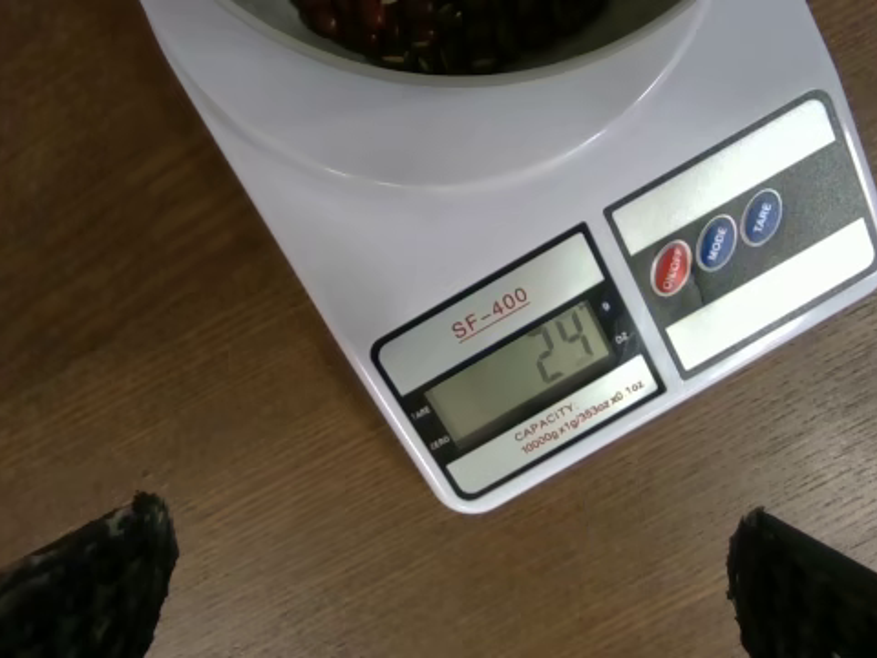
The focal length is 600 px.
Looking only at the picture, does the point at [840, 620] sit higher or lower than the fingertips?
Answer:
Lower.
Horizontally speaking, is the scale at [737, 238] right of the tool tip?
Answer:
yes
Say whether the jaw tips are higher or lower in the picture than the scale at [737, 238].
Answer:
Lower.
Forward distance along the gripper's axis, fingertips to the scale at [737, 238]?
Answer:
Approx. 8.9 cm.
